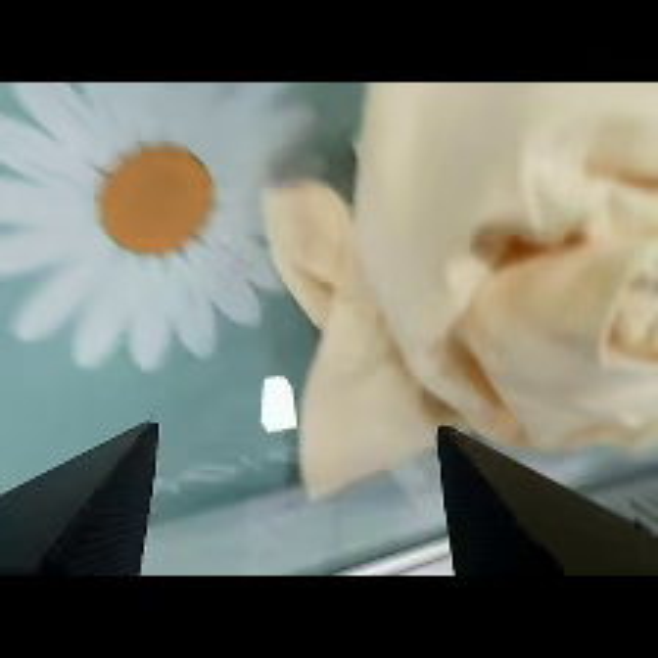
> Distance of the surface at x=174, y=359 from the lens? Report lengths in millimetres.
252
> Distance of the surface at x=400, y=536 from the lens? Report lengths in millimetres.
339
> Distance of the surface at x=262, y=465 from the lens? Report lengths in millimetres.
287
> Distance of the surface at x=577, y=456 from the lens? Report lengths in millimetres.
370
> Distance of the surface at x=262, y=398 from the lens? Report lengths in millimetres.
275
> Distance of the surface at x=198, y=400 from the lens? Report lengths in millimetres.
262
